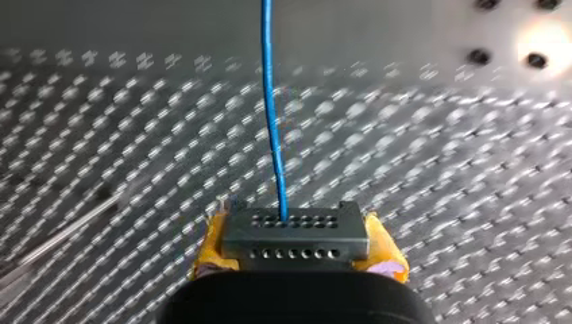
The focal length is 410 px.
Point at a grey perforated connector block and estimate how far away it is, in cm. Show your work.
Location: (319, 240)
Edges: (222, 242), (365, 234)
Size in the image = √((365 − 222)² + (242 − 234)²) = 143 px
Real size ≈ 4.0 cm
Depth = focal length × real size ÷ size in the image = 410 × 4.0 ÷ 143 = 11.5 cm
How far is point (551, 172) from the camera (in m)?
0.25
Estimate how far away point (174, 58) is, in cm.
26.5
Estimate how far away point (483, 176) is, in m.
0.26
